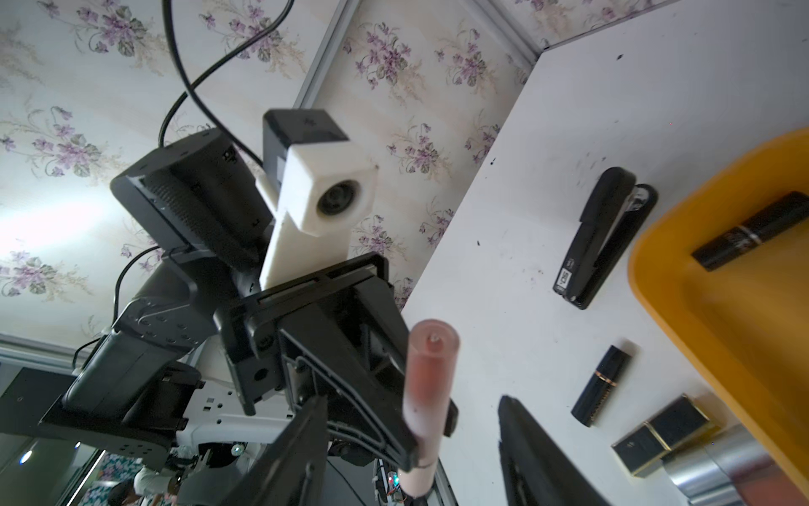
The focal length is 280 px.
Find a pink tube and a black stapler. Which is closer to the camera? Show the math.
Pink tube: pixel (434, 343), depth ≈ 9.7 cm
Black stapler: pixel (628, 199), depth ≈ 31.5 cm
Comparison: 9.7 < 31.5
Closer: pink tube
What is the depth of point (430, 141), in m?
0.683
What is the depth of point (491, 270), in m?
0.492
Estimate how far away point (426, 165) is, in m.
0.697
